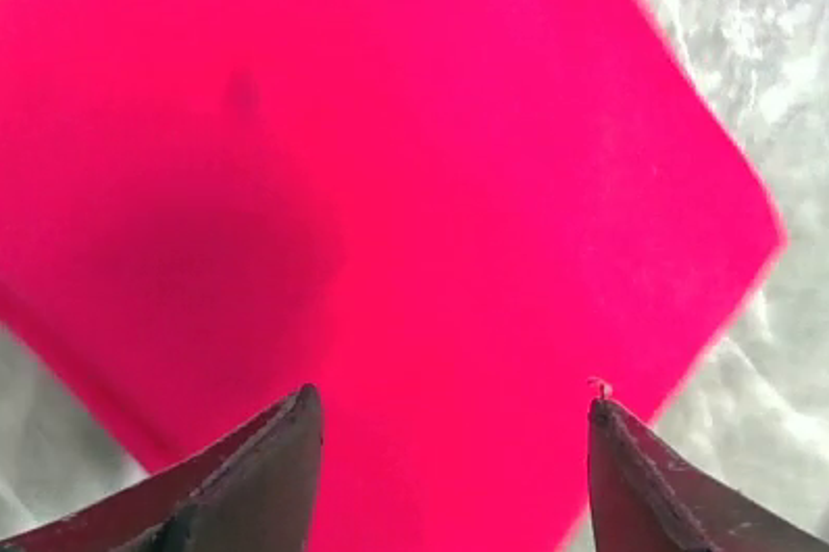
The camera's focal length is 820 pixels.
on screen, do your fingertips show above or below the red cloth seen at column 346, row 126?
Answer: below
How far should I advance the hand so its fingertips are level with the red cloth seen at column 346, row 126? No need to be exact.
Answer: 11 centimetres
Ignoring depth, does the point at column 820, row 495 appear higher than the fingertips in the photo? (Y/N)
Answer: N
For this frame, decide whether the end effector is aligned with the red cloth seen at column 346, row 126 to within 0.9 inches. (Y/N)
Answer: N
